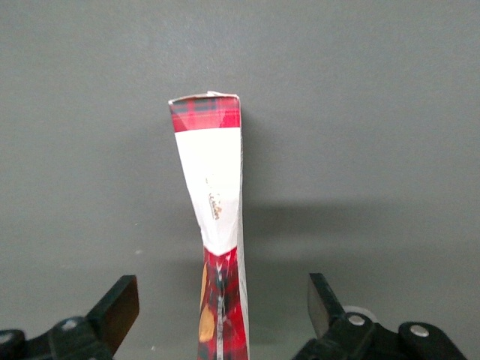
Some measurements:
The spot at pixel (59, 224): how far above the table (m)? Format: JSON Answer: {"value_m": 0.000}
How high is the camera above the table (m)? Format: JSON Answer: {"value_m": 0.273}
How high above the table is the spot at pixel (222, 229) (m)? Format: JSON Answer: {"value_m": 0.108}
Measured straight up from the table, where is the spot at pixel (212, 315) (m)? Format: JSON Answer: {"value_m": 0.109}
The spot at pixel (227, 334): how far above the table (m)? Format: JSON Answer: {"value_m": 0.110}
